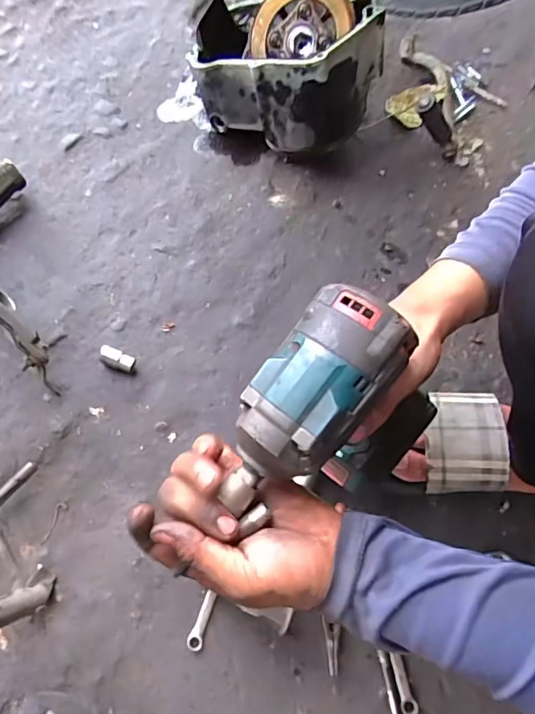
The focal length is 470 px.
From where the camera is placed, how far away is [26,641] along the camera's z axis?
41.7 cm

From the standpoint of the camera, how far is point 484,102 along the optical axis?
30.39 inches

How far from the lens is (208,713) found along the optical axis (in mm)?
433

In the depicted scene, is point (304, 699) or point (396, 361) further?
point (304, 699)

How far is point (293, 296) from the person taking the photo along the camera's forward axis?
602 mm

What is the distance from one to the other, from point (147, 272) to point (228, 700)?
0.476 metres

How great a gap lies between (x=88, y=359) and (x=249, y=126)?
1.207ft

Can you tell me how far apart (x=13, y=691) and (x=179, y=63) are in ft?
2.693

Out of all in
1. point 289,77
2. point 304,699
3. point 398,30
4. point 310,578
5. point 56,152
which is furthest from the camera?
point 398,30

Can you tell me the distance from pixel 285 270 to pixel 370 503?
29.6 centimetres

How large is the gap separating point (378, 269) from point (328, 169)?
154 mm

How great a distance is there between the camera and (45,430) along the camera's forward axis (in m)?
0.488

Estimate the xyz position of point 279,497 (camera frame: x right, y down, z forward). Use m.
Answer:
(0.005, 0.091, 0.302)

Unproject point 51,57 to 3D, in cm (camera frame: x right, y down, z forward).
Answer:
(-32.1, -43.8, 66.8)

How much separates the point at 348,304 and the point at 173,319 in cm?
33.5

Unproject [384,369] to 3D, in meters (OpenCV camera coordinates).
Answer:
(0.060, 0.008, 0.267)

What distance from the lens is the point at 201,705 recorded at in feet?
1.422

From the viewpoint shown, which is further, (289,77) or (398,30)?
(398,30)

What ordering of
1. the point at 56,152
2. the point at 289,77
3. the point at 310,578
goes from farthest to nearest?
the point at 56,152 > the point at 289,77 > the point at 310,578

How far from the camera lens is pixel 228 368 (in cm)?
55.4

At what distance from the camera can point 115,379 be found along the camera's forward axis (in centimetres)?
52.5

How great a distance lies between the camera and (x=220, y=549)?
0.876 feet
